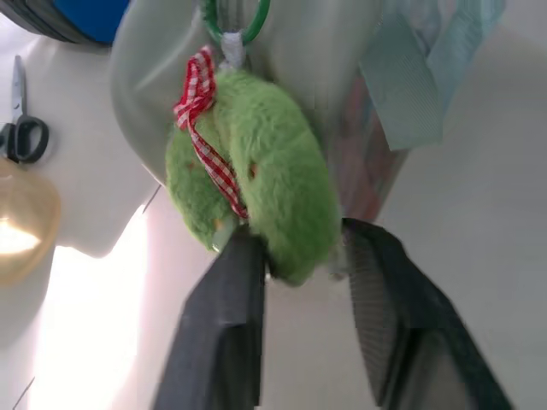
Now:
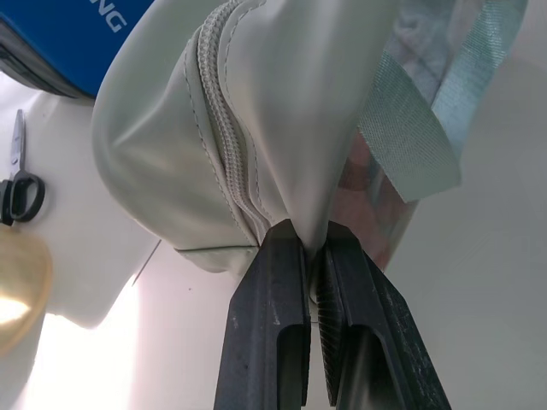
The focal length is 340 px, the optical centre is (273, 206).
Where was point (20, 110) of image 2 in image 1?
[17, 56]
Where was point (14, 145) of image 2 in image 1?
[14, 90]
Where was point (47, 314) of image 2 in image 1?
[57, 246]
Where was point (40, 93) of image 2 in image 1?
[39, 38]
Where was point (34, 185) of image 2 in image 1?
[38, 129]
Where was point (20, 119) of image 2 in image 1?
[18, 64]
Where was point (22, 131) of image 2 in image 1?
[22, 77]
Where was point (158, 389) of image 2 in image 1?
[164, 308]
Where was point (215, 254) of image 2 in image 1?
moved
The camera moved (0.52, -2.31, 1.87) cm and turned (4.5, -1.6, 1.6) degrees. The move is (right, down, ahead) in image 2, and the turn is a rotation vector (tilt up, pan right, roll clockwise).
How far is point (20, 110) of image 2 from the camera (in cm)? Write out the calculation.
Same point in image 1: (17, 56)
Lens distortion: too large to triangulate
Depth by eye ≈ 37.6 cm
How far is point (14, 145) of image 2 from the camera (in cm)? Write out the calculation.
Same point in image 1: (14, 90)
Lens distortion: too large to triangulate
Depth by eye ≈ 34.7 cm
